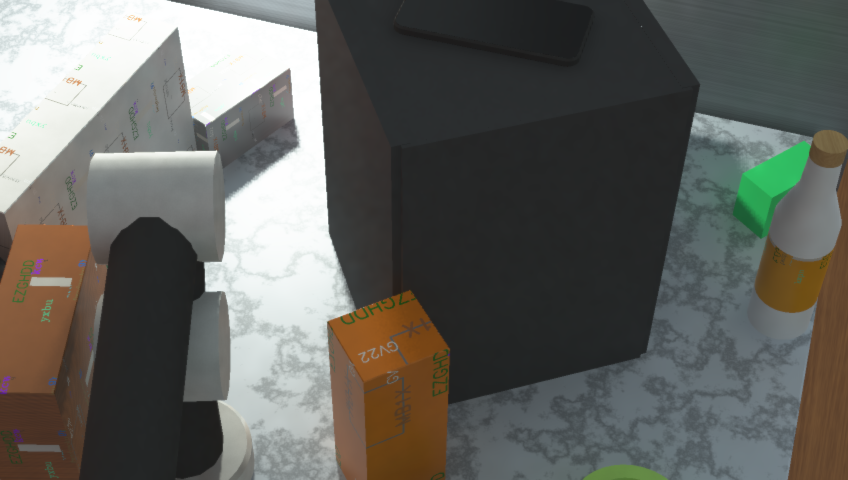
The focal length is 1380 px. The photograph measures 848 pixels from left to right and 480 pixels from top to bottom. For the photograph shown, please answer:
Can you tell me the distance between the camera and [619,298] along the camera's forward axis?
1233 mm

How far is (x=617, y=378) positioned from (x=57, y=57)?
76.7cm

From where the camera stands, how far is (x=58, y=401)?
3.363 ft

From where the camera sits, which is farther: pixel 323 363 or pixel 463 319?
pixel 323 363

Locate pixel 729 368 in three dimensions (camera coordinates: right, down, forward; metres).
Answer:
(0.289, 0.121, 1.302)

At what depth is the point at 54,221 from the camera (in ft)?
4.07

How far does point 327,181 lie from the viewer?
53.29 inches

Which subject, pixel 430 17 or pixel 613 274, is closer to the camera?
pixel 430 17

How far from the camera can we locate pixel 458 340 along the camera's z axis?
3.957 feet

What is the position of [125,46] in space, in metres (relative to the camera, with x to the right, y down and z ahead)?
(-0.285, -0.185, 1.315)

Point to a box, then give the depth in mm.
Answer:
[389,392], 1070 mm

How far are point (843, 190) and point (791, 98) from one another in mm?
1241

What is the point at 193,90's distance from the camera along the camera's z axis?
1.46m

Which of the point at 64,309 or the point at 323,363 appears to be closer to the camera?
the point at 64,309

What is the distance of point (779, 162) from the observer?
55.51 inches

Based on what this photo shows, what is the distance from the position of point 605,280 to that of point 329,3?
13.31 inches

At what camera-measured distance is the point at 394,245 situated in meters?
1.10

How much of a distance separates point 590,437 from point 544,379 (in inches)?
2.92
